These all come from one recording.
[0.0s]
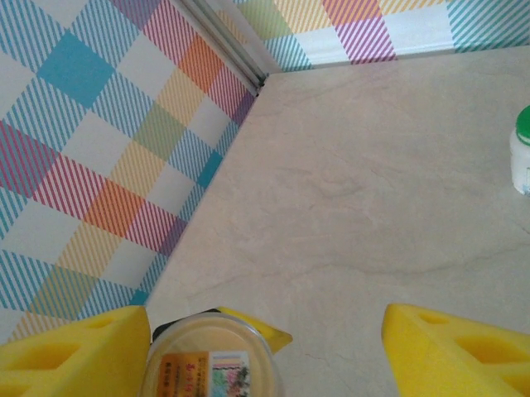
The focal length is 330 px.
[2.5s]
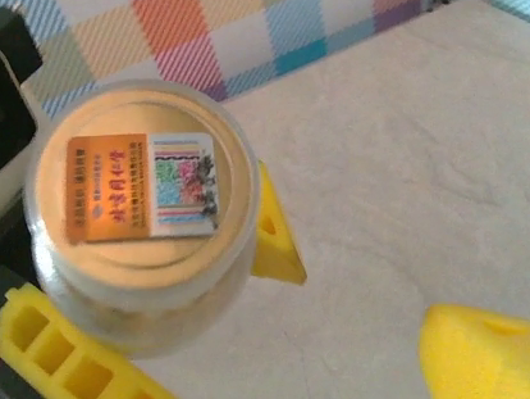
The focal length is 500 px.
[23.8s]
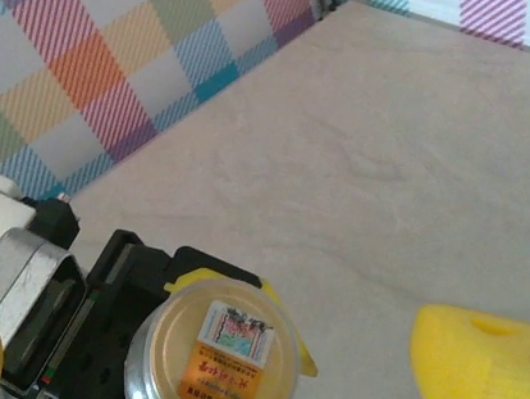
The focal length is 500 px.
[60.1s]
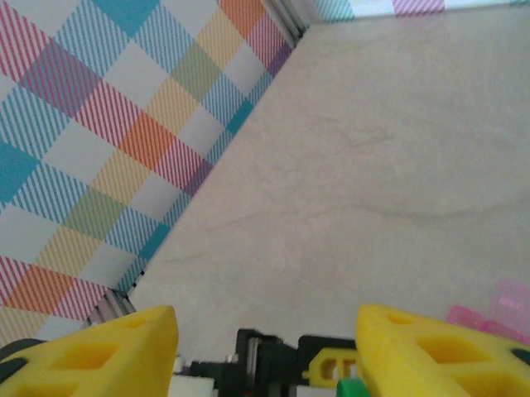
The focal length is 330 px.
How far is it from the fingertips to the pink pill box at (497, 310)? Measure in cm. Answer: 32.1
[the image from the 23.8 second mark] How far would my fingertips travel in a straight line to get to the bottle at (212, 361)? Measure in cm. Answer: 5.6
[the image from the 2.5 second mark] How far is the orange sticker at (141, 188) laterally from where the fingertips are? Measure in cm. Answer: 1.1 to the left
